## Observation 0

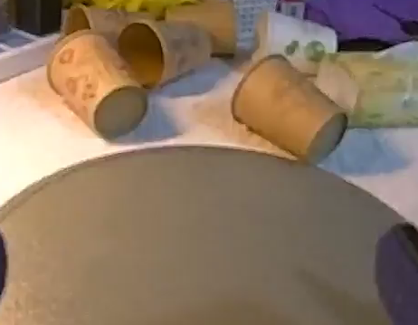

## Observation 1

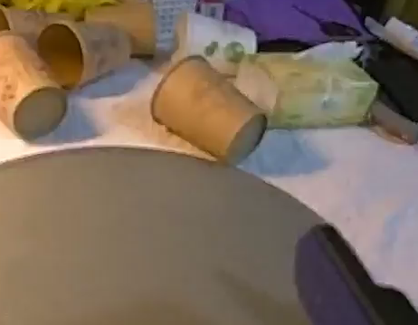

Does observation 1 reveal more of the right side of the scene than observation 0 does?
yes
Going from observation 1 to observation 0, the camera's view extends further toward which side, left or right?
left
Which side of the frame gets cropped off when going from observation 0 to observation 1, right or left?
left
